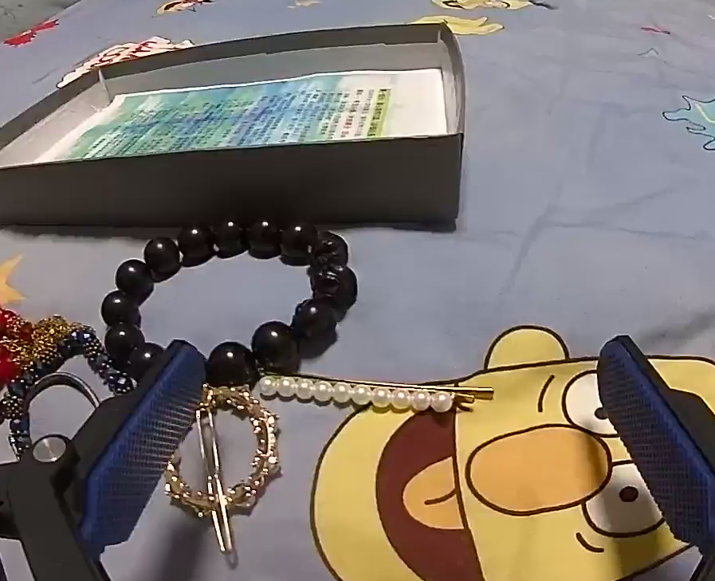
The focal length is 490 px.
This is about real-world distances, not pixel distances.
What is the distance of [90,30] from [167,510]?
76.0cm

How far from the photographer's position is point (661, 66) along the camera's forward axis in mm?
316

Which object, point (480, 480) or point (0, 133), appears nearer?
point (480, 480)

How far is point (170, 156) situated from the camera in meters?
0.177

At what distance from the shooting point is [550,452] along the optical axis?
0.394 feet

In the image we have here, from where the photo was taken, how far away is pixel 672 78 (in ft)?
0.954

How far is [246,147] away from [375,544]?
138 mm

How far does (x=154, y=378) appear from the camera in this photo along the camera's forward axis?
0.097 m

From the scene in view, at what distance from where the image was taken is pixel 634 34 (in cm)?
39.4

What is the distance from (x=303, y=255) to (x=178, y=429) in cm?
8.6

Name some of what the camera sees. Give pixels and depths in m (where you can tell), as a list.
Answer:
- gold ring hair clip [223, 453]
- blue cartoon-print cover [642, 166]: 0.206 m
- pearl hair pin [371, 394]: 0.138 m

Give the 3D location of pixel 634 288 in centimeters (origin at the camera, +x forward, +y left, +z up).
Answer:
(14.1, -8.9, -0.2)

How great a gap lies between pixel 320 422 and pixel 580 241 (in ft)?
0.351

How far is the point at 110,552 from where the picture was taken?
0.114 m

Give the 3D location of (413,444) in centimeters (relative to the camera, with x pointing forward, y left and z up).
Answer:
(13.0, -1.5, -4.3)

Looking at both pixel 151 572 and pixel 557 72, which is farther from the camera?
pixel 557 72

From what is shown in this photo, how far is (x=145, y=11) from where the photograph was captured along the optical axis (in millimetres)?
678

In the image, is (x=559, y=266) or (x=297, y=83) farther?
(x=297, y=83)
